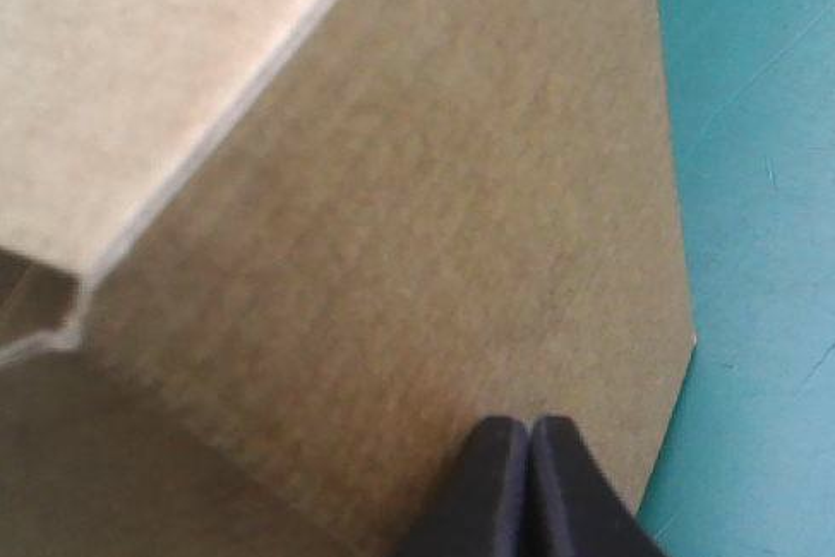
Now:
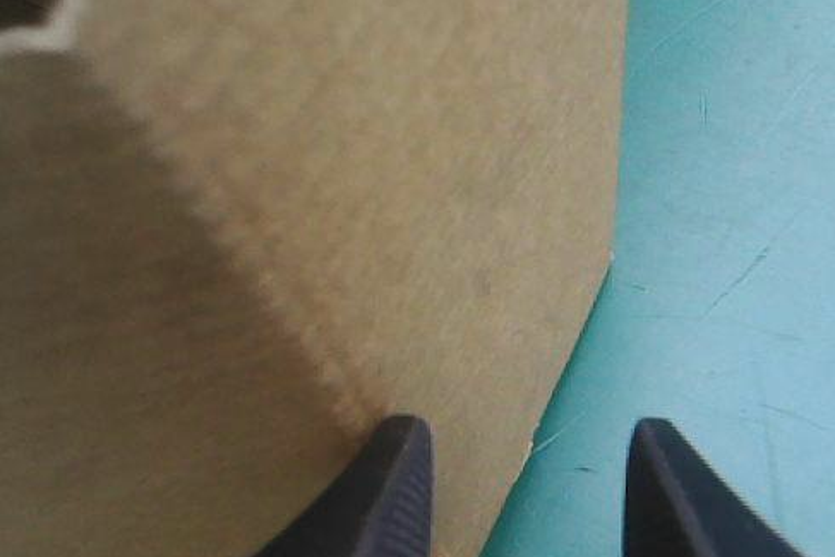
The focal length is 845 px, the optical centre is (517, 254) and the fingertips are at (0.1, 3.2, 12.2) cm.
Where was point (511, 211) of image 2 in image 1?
[562, 337]
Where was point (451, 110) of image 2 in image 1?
[476, 273]
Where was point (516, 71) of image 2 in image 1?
[546, 214]
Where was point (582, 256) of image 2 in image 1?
[656, 351]
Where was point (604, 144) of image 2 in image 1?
[663, 242]
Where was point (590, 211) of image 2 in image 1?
[658, 308]
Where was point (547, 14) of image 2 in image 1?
[573, 155]
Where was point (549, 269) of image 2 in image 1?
[618, 376]
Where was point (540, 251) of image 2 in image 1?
[604, 362]
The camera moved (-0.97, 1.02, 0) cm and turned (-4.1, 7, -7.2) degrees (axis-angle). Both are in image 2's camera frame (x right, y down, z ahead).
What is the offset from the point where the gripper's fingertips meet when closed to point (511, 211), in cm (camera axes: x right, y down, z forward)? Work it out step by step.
Same point in image 1: (562, 337)
Lens distortion: small
With the camera's turn undone = (562, 337) rotated by (4.1, -7, 7.2) degrees = (452, 275)
Disparity in y = 275 - 211 = 64 px
Pixels from centre = 275 - 254 = 21 px
Depth = (focal length * move down - pixels from centre * move ahead) / disparity = (845 * 1.02 - 21 * 0) / 64 = (861.9 - 0) / 64 = 861.9 / 64 = 13.5 cm
Right of the camera = (x - centre x) * depth / focal length = (511 - 517) * 13.5 / 845 = -0.1 cm
Down from the camera = (y - centre y) * depth / focal length = (211 - 254) * 13.5 / 845 = -0.7 cm
Offset = (right, down, depth) - fingertips = (-0.1, -0.7, 13.5) - (0.1, 3.2, 12.2) = (-0.2, -3.9, 1.3) cm
Is that point where the fingertips would close? no
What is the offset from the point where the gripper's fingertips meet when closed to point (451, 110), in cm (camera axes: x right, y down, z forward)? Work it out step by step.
Same point in image 1: (476, 273)
Lens distortion: small
With the camera's turn undone = (476, 273) rotated by (4.1, -7, 7.2) degrees = (373, 201)
Disparity in y = 201 - 110 = 91 px
Pixels from centre = 201 - 254 = -53 px
Depth = (focal length * move down - pixels from centre * move ahead) / disparity = (845 * 1.02 - (-53) * 0) / 91 = (861.9 - 0) / 91 = 861.9 / 91 = 9.5 cm
Right of the camera = (x - centre x) * depth / focal length = (451 - 517) * 9.5 / 845 = -0.7 cm
Down from the camera = (y - centre y) * depth / focal length = (110 - 254) * 9.5 / 845 = -1.6 cm
Offset = (right, down, depth) - fingertips = (-0.7, -1.6, 9.5) - (0.1, 3.2, 12.2) = (-0.8, -4.8, -2.7) cm
Is that point where the fingertips would close? no
